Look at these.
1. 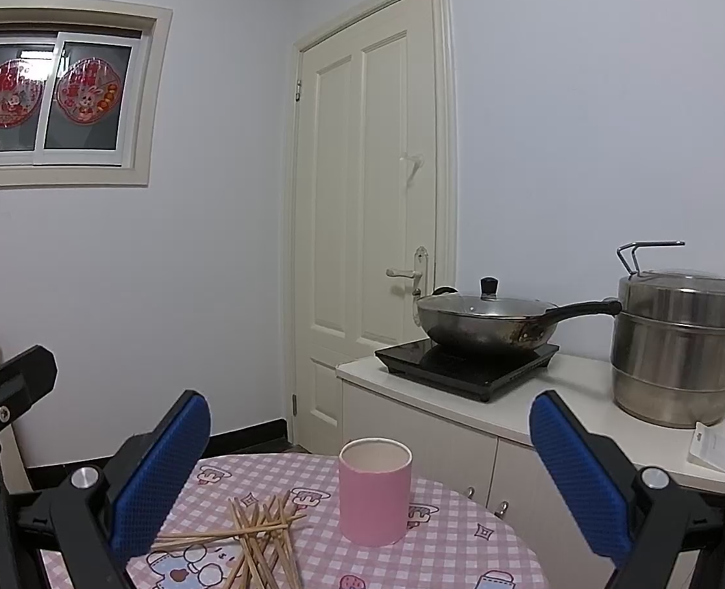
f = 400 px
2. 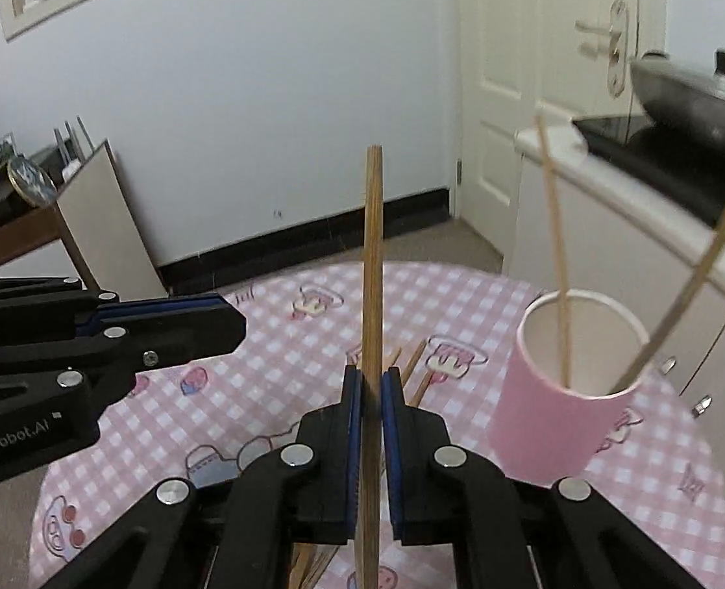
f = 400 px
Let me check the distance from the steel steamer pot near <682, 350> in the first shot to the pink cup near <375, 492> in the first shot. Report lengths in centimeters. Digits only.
49.2
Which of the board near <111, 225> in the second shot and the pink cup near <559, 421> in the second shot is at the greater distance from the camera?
board
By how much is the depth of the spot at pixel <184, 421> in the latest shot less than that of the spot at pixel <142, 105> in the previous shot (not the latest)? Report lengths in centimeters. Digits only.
110.0
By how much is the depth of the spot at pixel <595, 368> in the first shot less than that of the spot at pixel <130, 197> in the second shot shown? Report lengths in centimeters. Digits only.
55.5
